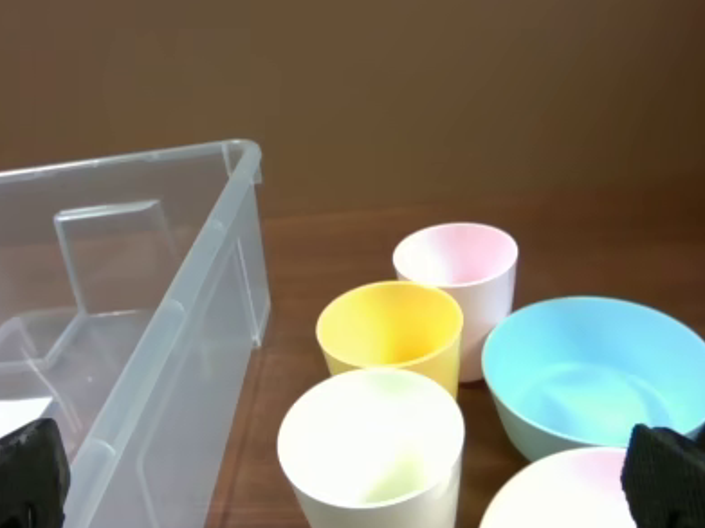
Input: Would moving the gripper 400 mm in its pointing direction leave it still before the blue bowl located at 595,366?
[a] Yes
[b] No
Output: b
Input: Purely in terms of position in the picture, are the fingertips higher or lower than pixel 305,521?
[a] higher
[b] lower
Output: a
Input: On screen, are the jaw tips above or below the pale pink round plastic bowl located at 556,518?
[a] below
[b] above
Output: b
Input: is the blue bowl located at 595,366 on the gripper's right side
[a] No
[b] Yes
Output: b
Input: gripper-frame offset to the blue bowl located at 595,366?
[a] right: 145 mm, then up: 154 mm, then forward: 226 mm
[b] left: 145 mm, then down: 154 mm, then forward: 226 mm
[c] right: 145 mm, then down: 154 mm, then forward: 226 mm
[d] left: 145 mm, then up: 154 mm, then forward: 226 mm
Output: c
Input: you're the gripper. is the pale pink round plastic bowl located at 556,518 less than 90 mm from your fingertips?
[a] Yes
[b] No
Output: b
